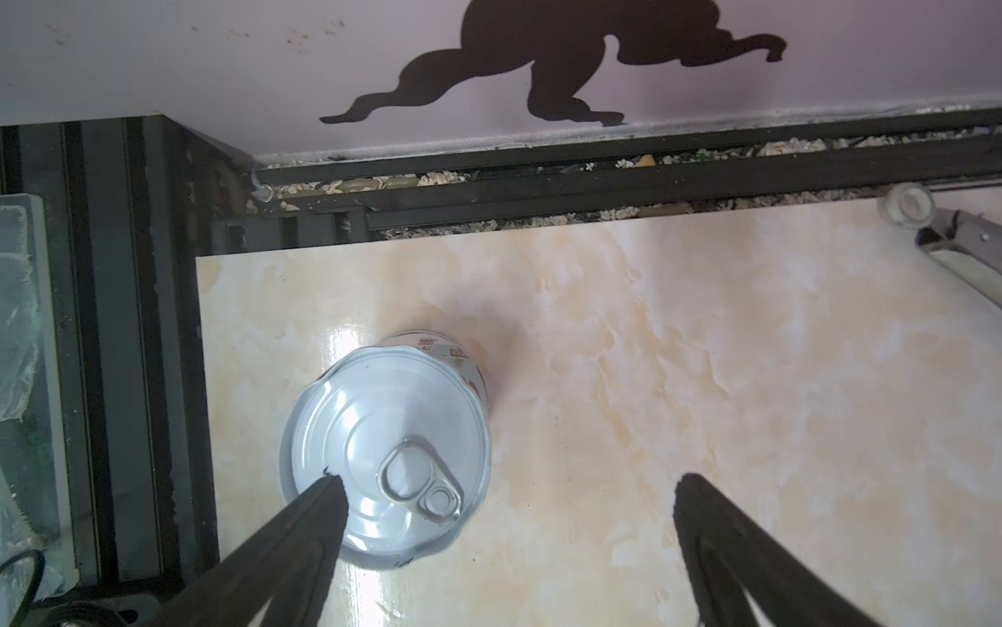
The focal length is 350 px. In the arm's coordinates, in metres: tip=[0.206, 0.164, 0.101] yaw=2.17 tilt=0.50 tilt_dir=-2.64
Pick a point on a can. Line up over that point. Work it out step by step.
Can: at (388, 423)
Spot straight below the gripper: (493, 406)
Error right in the image ≈ -0.040 m
Error up in the image ≈ 0.009 m (measured parallel to the ground, though from here the point appears below the landing spot)
Image right, in the arm's axes = (cos(yaw), sin(yaw)) = (cos(2.17), sin(2.17)) = (-0.564, 0.826)
Image up, in the arm's axes = (-sin(yaw), cos(yaw)) = (-0.826, -0.564)
Move = error right * image right + error up * image up = -0.040 * (-0.564, 0.826) + 0.009 * (-0.826, -0.564) = (0.015, -0.038) m
Goal = tip + move = (0.206, 0.164) + (0.015, -0.038) = (0.221, 0.126) m
Length of the move = sqrt(0.015^2 + (-0.038)^2) = 0.041 m
Already lined up (within 0.02 m)? 0.041 >= 0.02, so no
